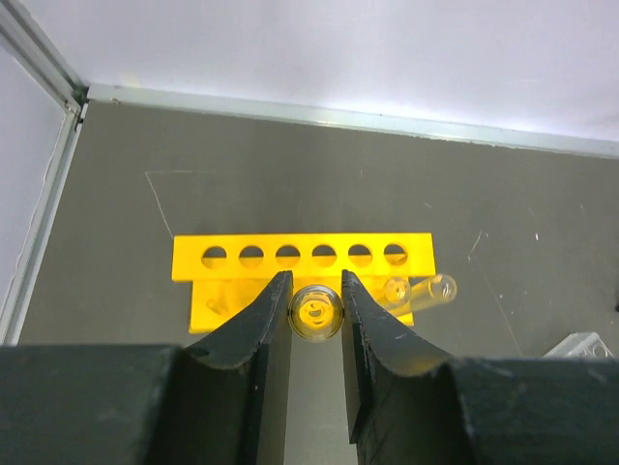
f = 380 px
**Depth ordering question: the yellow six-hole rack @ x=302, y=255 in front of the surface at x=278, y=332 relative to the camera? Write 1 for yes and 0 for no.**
0

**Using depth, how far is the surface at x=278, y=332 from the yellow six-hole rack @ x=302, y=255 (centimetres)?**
23.1

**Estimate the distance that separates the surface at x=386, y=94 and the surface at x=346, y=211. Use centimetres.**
15.4

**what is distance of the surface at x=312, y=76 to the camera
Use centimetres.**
44.2

